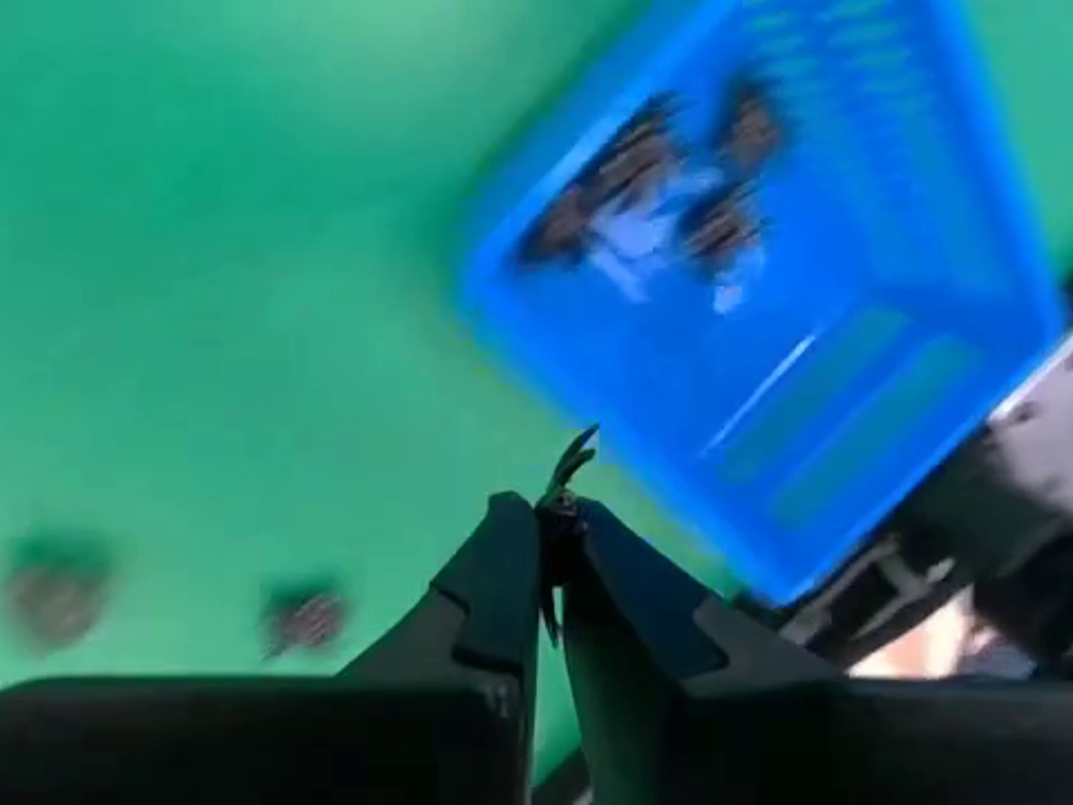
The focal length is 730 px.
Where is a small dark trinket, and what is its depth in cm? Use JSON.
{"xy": [720, 224], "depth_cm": 19.0}
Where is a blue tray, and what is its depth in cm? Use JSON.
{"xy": [783, 372], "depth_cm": 21.4}
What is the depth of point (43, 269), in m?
0.15
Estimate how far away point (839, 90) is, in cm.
17.4
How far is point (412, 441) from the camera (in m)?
0.19
